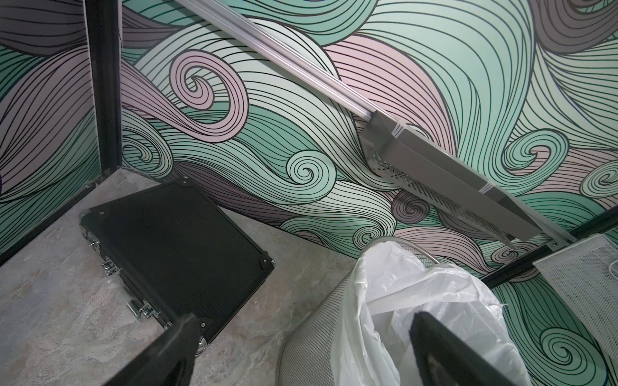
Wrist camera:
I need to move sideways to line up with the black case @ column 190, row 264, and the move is 20.8 cm left.
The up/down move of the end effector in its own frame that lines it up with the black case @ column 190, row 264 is 19.0 cm down.
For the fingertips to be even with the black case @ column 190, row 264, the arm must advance 23.6 cm.
